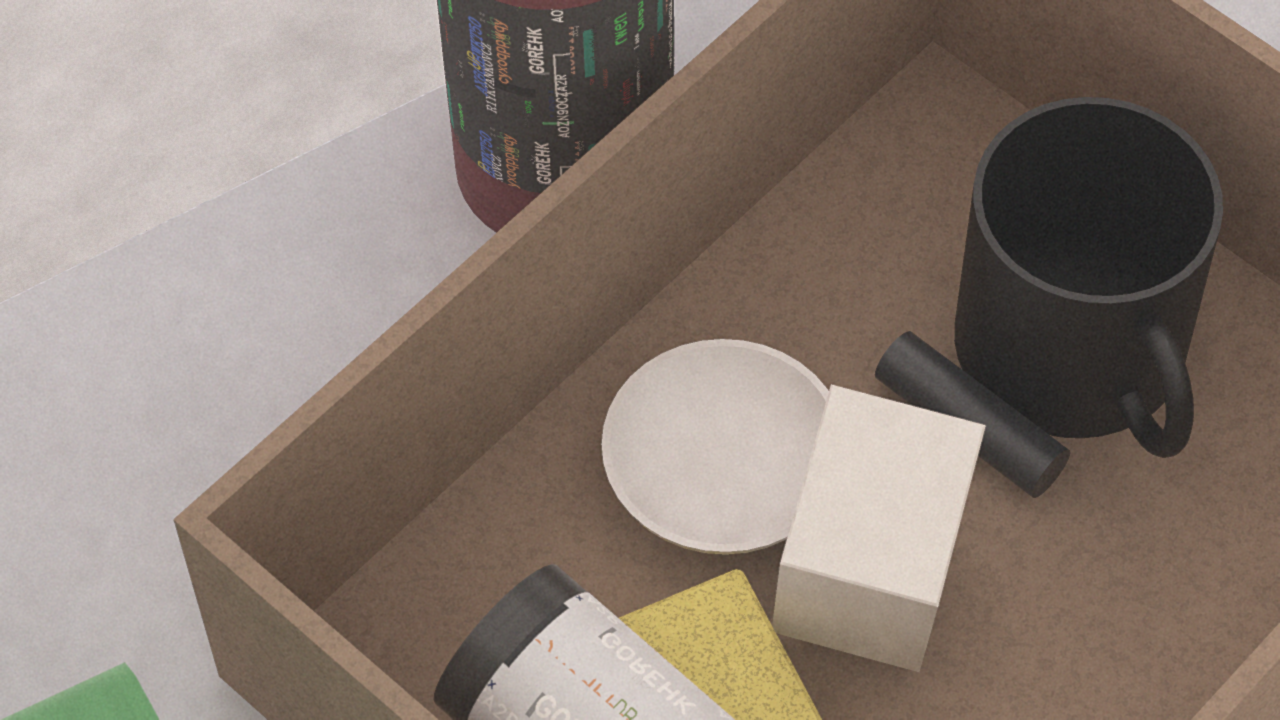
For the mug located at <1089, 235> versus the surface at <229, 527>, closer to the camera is the surface at <229, 527>.
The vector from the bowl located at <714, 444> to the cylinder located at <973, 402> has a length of 9.8 cm.
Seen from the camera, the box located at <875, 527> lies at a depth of 106.9 cm.
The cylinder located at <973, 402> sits 118.0 cm from the camera.
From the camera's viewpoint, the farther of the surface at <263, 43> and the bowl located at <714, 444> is the surface at <263, 43>.
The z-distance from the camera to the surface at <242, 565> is 104.1 cm.
